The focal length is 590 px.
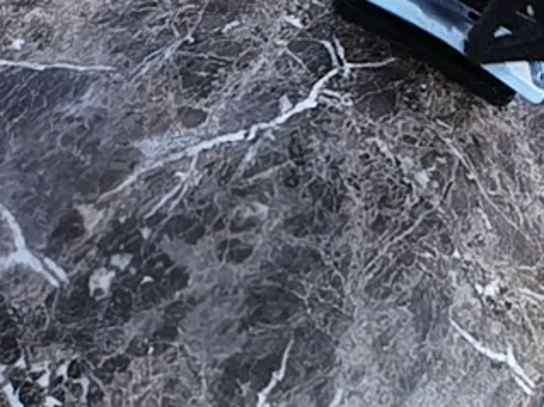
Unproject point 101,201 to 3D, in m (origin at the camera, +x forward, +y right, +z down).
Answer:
(0.293, -0.088, -0.001)

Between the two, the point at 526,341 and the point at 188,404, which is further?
the point at 526,341

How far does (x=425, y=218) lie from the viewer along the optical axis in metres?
0.345

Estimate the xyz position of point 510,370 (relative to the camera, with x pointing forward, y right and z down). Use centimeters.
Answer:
(31.5, 14.1, 9.6)

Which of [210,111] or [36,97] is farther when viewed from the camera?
[210,111]

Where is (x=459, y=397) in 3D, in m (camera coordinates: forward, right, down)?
(0.299, 0.104, 0.105)

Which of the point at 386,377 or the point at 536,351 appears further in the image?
the point at 536,351

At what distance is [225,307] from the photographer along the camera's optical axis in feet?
0.938

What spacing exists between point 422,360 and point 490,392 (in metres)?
0.048

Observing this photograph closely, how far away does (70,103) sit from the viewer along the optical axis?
31.4 cm

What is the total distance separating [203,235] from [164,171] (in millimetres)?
42

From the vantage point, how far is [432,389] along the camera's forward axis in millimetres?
296

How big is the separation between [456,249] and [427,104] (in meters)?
0.106

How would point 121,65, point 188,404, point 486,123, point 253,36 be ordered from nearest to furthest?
point 188,404 < point 121,65 < point 253,36 < point 486,123

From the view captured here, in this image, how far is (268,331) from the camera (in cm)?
28.6

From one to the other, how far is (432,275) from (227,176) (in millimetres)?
130

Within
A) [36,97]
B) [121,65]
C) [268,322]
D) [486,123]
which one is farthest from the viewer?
[486,123]

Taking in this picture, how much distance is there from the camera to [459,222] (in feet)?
1.153

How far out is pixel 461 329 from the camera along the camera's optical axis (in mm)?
318

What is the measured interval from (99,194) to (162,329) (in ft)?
0.256

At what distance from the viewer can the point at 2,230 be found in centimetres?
27.0

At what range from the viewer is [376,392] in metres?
0.287

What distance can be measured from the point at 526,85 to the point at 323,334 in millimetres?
218
